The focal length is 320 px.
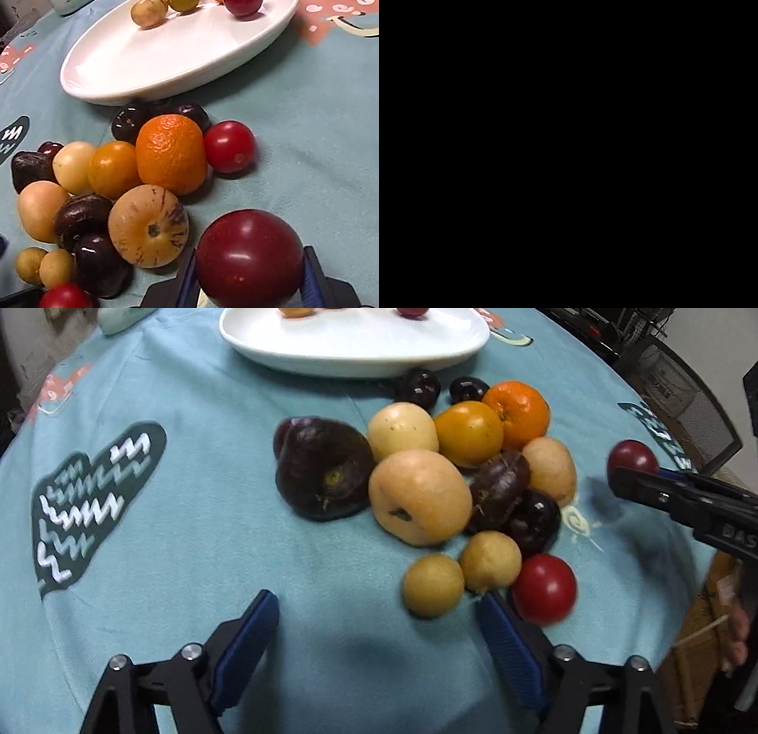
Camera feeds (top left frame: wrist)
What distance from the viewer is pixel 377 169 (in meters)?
0.145

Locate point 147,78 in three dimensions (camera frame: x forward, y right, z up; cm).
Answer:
(28.3, -4.0, 6.9)

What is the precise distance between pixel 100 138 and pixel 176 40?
132 mm

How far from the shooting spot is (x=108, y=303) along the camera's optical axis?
0.158 meters

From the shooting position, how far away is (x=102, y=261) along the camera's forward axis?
0.502 ft

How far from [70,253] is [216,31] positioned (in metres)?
0.239

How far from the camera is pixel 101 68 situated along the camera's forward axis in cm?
33.4

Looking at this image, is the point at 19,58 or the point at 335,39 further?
the point at 19,58

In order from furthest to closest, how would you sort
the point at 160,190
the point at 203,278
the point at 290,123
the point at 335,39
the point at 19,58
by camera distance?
1. the point at 19,58
2. the point at 335,39
3. the point at 290,123
4. the point at 160,190
5. the point at 203,278

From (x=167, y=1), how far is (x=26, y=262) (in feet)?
1.017

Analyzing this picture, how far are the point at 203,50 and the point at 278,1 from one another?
9.5 centimetres

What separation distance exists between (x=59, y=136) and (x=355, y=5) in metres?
0.318

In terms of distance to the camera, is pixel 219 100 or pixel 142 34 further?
pixel 142 34

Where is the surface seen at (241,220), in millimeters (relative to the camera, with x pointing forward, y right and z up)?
(105, 17, -23)

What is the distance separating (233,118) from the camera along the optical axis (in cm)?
21.6

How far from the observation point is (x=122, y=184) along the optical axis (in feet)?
0.605

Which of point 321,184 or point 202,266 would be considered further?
point 321,184

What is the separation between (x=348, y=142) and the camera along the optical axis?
0.541 ft

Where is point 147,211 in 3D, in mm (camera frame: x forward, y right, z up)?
(146, -20, -26)

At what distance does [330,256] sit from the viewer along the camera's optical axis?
129 mm

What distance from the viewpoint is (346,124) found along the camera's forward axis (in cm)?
17.4

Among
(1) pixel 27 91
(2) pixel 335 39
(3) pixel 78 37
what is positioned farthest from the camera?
(3) pixel 78 37

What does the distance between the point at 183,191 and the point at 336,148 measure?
89mm
